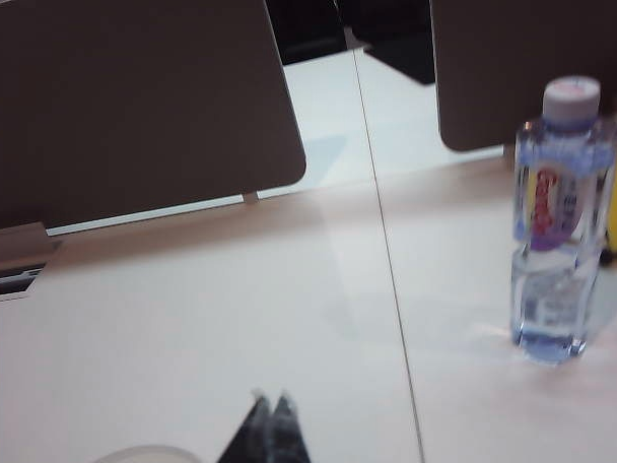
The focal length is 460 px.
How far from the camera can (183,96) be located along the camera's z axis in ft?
2.04

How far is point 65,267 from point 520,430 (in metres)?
0.64

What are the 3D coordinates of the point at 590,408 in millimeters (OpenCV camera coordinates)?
(221, 139, 360)

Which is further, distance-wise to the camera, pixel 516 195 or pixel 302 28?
pixel 302 28

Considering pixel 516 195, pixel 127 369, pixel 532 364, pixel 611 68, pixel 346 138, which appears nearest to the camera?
pixel 516 195

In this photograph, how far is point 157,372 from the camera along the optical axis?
0.50 metres

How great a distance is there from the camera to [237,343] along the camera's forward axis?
501 millimetres

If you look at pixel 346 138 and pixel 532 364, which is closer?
pixel 532 364

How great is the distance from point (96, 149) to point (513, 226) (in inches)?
22.68

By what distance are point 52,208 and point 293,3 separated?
1623 mm

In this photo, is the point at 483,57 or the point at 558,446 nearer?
the point at 558,446

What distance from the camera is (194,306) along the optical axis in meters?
0.57

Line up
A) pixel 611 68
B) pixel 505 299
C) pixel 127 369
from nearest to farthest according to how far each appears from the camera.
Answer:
1. pixel 505 299
2. pixel 127 369
3. pixel 611 68

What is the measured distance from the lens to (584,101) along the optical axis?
10.95 inches

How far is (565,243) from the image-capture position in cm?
33.2

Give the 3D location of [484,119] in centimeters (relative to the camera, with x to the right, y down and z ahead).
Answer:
(23.9, -15.2, 62.3)

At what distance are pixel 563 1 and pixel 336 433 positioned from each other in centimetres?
51.9

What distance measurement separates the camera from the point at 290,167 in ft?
2.23

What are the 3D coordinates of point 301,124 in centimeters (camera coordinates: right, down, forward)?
(-1.3, -21.8, 93.7)

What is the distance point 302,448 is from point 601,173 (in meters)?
0.31

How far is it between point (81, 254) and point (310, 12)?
1.70m

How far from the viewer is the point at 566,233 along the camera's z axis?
0.33m

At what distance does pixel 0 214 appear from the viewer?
752mm
